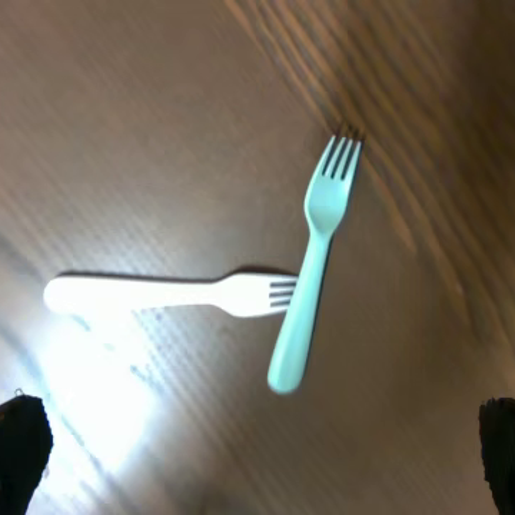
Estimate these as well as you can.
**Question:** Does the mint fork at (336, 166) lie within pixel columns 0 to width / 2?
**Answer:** no

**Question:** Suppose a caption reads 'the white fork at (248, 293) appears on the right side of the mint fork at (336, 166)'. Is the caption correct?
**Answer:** no

